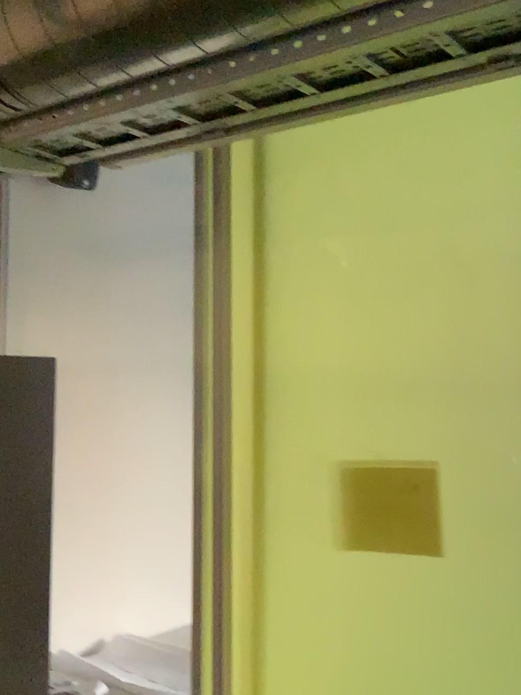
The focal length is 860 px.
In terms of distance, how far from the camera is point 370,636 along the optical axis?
217cm

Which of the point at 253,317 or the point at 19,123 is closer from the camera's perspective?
the point at 19,123

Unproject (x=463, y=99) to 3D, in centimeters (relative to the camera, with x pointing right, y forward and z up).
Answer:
(50, 207, 61)

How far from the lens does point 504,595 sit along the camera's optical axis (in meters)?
1.96

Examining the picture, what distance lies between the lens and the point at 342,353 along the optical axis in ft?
7.39

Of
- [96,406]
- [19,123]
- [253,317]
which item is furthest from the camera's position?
[96,406]

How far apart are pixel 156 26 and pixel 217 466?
1.21 meters

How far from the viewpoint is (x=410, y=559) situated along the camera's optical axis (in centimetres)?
211

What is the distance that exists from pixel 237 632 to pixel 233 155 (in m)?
1.35

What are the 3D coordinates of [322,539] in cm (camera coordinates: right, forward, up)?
(16, 227, -50)

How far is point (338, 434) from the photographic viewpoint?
2.25 meters

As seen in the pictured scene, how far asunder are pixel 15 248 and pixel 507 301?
2.04m

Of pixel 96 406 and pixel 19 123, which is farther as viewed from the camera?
pixel 96 406

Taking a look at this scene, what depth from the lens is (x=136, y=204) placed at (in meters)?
3.72

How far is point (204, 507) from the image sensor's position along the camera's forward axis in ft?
8.13

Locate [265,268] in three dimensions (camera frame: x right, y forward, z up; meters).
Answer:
(0.01, 2.42, 0.22)

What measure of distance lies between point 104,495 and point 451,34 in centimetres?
271

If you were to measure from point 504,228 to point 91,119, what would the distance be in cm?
97

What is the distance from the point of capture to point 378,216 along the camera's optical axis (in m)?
2.21

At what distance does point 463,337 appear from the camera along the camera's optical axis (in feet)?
6.74

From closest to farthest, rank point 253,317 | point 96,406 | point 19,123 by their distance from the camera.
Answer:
point 19,123 → point 253,317 → point 96,406

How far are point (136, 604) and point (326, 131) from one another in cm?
227

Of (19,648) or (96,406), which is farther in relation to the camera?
(96,406)
